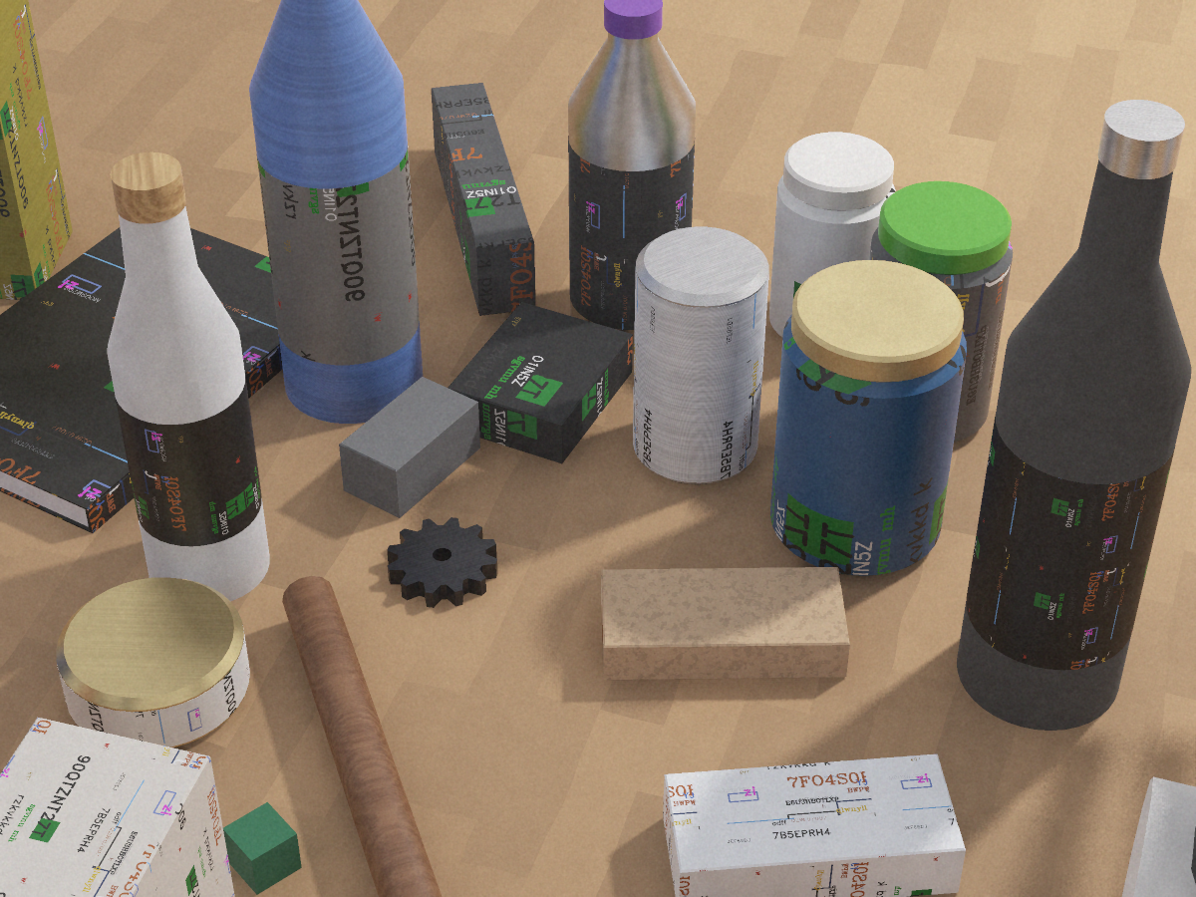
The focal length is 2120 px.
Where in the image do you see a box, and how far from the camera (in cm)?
(545, 380), 112.4 cm

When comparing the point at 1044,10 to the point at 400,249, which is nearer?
the point at 400,249

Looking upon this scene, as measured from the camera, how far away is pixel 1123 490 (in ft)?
2.88

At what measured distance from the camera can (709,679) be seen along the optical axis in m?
1.00

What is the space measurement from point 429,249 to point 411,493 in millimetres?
232

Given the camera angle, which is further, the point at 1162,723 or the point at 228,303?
the point at 228,303

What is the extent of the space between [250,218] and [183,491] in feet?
1.13

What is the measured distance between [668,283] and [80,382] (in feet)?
1.10

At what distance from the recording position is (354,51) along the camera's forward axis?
1015 millimetres

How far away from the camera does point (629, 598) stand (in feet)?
3.29

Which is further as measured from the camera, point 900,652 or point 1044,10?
point 1044,10

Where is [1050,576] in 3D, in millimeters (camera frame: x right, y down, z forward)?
(195, 55, 911)

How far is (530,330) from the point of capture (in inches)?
45.55

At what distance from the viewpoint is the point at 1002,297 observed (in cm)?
107.5

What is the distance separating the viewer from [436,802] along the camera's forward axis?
3.079 ft

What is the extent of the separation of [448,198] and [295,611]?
0.38 meters

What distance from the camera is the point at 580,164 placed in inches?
44.29

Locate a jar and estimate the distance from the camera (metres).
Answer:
(866,417), 0.977 metres

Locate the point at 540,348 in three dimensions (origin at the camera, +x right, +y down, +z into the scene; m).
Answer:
(-0.031, -0.054, 1.145)
